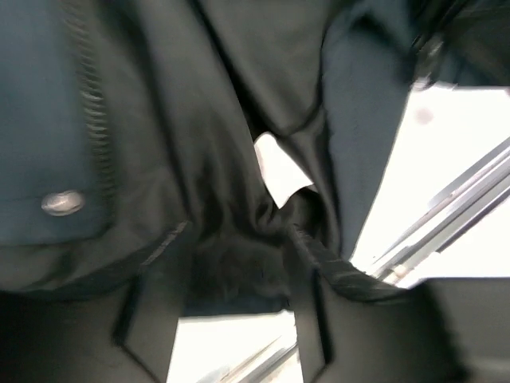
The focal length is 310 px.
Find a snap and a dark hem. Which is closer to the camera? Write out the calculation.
Snap: pixel (62, 203), depth: about 13.6 cm
Dark hem: pixel (239, 271), depth: about 16.7 cm
Depths: 13.6 < 16.7
Closer: snap
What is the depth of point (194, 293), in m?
0.162
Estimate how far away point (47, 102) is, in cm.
13.1
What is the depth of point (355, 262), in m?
0.219
